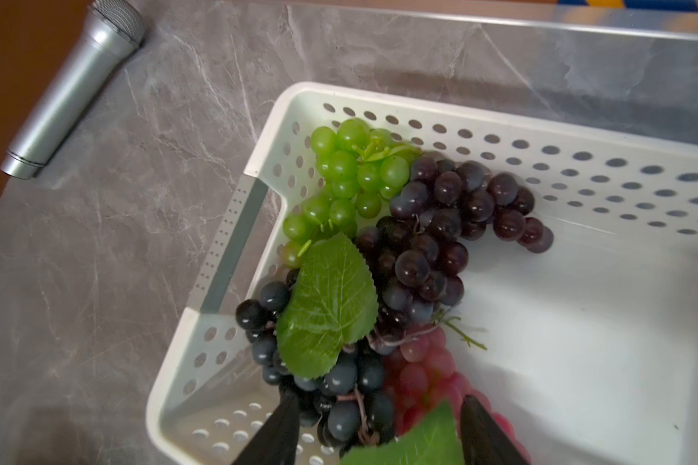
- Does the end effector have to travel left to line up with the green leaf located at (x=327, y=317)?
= yes
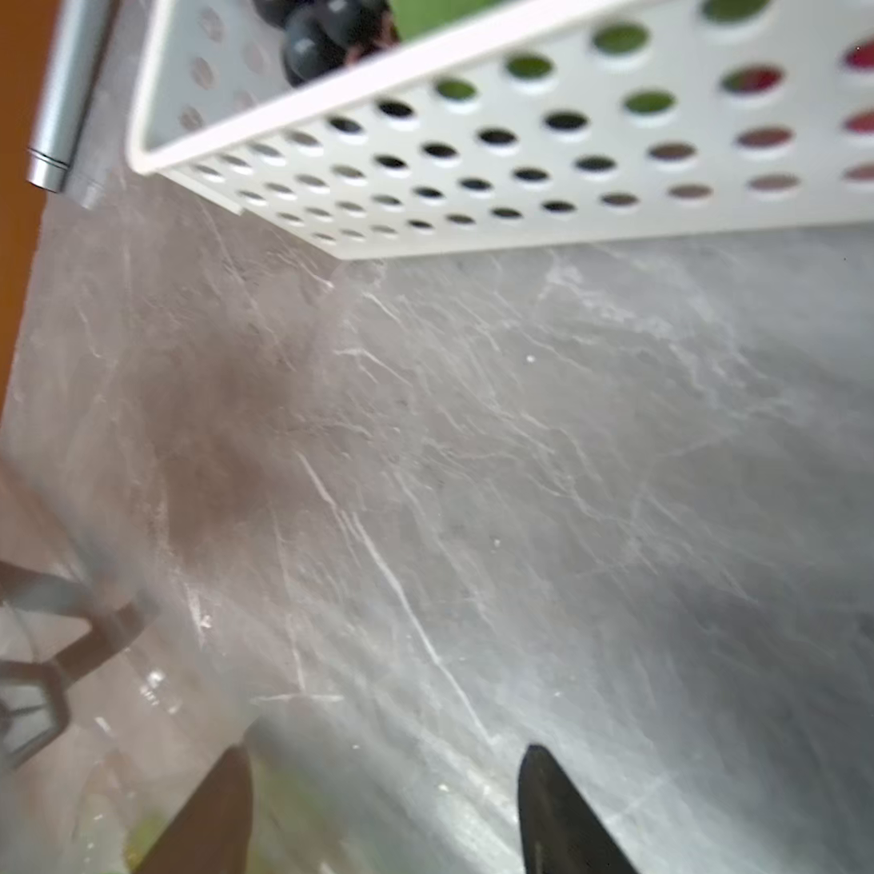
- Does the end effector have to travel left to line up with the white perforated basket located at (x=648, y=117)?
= no
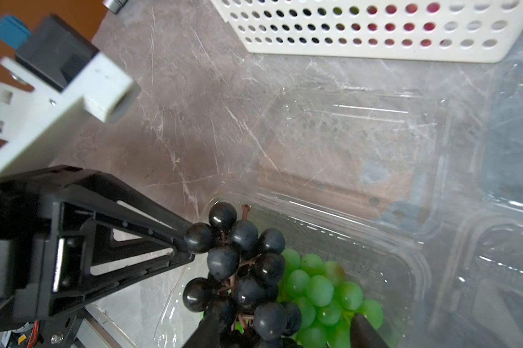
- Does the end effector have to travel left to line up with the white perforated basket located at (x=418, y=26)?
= no
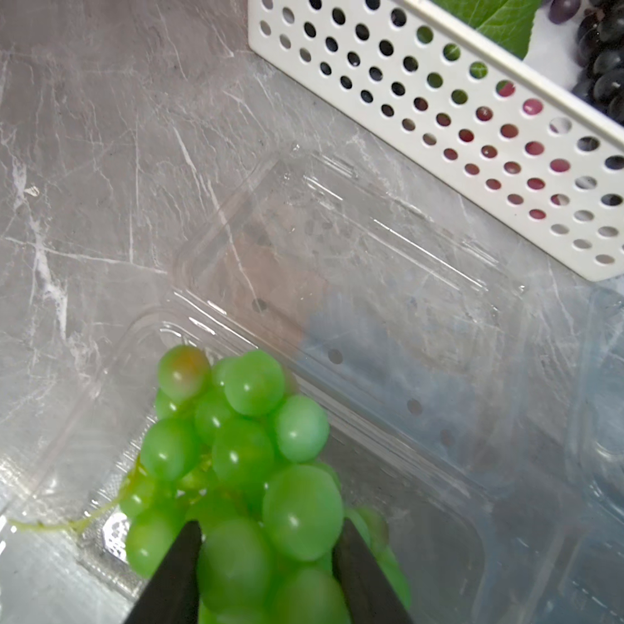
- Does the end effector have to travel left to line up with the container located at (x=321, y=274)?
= no
